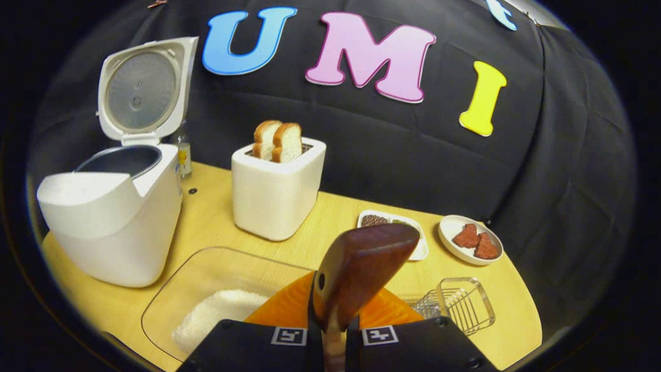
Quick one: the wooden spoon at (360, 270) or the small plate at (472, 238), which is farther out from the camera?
The small plate
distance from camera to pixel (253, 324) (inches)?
Approximately 2.5 inches
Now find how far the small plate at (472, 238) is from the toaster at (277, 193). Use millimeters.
Approximately 466 millimeters
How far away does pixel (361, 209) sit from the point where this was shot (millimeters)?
Approximately 504 millimeters
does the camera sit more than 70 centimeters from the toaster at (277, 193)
No
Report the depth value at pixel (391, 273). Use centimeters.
Approximately 6.6 centimeters
